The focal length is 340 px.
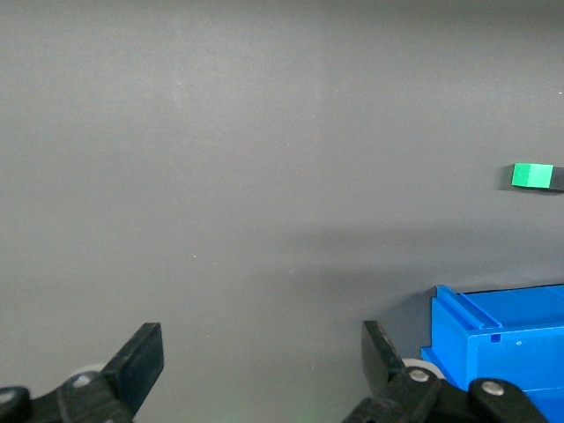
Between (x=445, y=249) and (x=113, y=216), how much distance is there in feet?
1.78

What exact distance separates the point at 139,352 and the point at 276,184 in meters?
0.42

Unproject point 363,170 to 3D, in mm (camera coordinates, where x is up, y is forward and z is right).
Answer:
(70, 534, 123)

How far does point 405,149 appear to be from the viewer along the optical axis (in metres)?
0.53

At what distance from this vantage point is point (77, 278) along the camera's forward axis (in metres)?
0.56

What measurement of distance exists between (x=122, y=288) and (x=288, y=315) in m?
0.28

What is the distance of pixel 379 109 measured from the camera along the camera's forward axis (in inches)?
20.29

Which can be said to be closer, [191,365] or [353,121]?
[353,121]

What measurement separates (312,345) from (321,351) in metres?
0.02

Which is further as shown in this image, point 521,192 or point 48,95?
point 521,192

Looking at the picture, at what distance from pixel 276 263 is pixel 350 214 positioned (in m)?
0.14

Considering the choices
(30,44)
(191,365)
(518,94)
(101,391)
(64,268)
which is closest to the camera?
(101,391)

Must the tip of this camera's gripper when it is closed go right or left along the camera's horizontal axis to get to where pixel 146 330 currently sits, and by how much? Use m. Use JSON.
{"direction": "left", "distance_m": 0.047}

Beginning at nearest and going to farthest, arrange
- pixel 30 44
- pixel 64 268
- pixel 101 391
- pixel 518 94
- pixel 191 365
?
pixel 101 391, pixel 30 44, pixel 518 94, pixel 64 268, pixel 191 365

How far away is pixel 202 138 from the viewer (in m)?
0.52

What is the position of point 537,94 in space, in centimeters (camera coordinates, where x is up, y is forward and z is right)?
(18.4, 51.6, 38.5)

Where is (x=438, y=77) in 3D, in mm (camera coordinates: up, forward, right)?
(207, 508, 230)

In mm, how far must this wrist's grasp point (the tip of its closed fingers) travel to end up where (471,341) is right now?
385

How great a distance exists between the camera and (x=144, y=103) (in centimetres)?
50.5

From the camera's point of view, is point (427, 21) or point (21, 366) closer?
point (427, 21)

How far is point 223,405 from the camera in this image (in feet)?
2.02

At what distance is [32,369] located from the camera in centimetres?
59.1

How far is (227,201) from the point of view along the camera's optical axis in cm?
53.9

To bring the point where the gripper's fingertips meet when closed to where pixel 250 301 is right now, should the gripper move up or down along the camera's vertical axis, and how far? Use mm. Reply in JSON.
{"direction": "down", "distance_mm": 83}

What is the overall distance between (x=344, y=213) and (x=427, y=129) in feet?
0.60

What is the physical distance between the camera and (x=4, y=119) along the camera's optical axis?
505 mm

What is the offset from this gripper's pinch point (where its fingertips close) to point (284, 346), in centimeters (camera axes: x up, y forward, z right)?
(-16.7, 43.0, 0.9)
